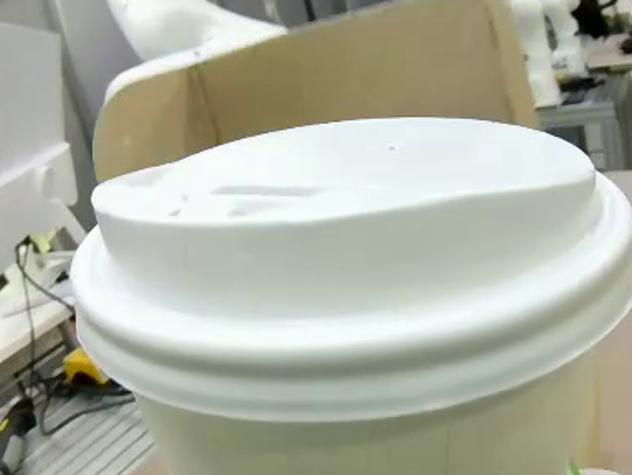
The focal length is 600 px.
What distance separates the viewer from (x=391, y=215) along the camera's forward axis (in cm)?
6.2

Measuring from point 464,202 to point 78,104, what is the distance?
3637 millimetres

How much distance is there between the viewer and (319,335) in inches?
2.45

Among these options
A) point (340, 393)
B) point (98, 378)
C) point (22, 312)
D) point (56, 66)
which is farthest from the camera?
point (56, 66)

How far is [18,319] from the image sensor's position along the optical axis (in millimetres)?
919

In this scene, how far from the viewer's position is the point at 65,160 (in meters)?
1.15

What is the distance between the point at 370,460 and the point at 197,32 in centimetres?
69.1

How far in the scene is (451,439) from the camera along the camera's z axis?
6.6cm

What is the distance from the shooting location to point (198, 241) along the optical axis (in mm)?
66

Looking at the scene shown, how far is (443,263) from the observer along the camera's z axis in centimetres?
6.3

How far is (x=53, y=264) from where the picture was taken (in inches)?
43.45

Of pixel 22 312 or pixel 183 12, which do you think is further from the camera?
pixel 22 312

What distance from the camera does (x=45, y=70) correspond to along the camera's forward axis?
110.6 centimetres

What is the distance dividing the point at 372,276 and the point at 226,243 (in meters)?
0.02

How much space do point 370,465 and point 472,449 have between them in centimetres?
1.3

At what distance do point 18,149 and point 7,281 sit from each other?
286mm

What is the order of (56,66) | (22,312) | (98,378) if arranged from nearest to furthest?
(98,378)
(22,312)
(56,66)

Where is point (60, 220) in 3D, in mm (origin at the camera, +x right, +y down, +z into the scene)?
(-470, -36, 1038)

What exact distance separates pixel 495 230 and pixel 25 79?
110.9 centimetres

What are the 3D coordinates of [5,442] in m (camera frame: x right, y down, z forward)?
(-0.404, 0.259, 0.673)

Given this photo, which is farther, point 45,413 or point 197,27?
point 45,413

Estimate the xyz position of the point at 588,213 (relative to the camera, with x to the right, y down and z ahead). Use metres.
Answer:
(0.035, -0.003, 0.072)

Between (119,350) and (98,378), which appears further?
(98,378)
